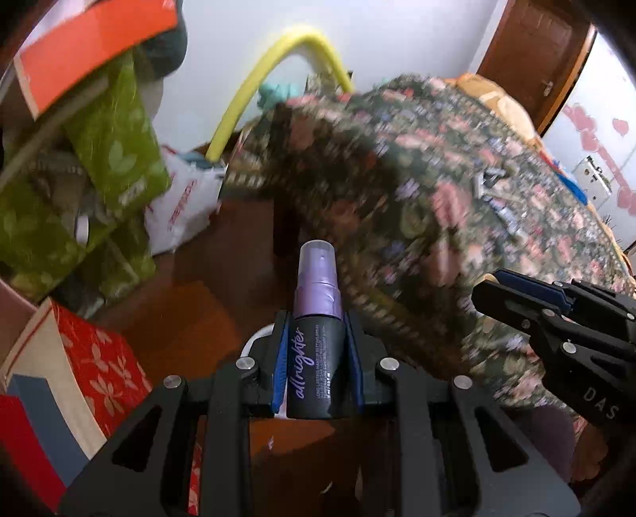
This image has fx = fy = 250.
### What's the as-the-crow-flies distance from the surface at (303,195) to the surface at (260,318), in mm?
392mm or so.

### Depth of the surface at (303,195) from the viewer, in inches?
That's 15.3in.

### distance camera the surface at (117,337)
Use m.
It's about 0.459m away.

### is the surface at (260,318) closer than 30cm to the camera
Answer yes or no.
No.

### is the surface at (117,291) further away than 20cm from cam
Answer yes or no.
Yes.

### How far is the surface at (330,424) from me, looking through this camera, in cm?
About 52.1cm from the camera.

